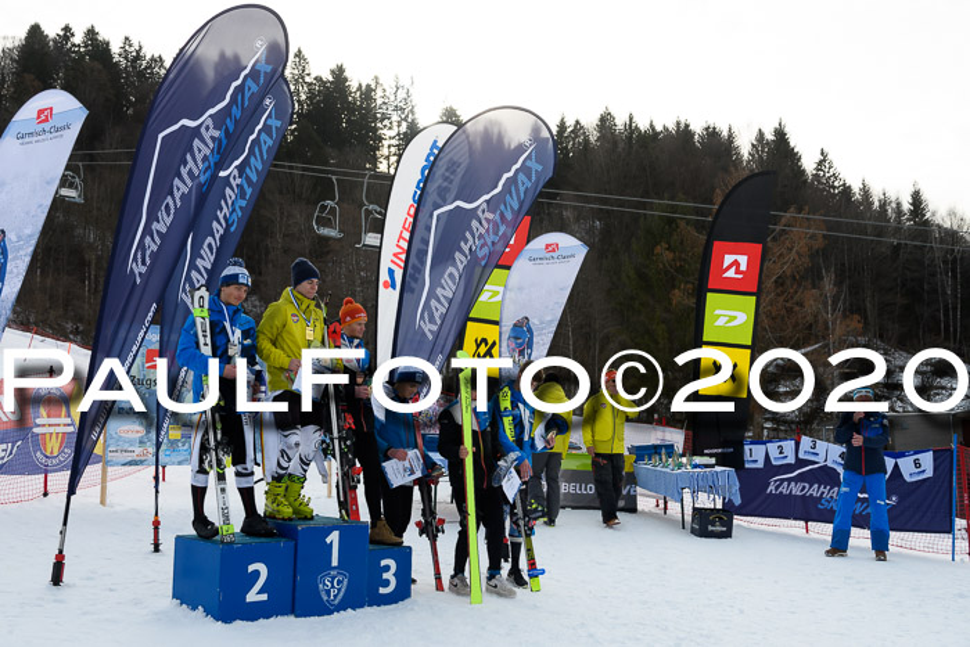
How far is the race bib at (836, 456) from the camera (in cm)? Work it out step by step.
Endpoints: (839, 445), (837, 472)
Actual size: about 34.0 cm
Apparent size = sqrt((839 - 837)^2 + (472 - 445)^2) = 27 px
Focal length: about 790 px
Distance from the camera = focal length * actual size / apparent size = 790 * 34.0 / 27 = 994.8 cm
